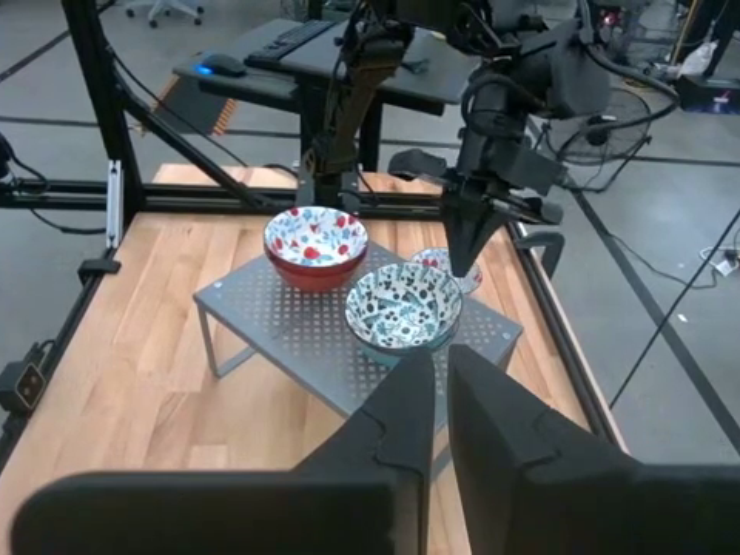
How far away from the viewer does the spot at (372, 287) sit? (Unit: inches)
Approximately 19.8 inches.
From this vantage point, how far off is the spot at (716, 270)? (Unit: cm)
About 232.2 centimeters from the camera.
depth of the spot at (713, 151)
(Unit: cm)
I'd say 336.9 centimeters.
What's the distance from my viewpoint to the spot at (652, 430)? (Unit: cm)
161.9 centimeters or so.
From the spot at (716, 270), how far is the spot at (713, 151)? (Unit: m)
~1.536 meters
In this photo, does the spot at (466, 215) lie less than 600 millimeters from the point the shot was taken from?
Yes.
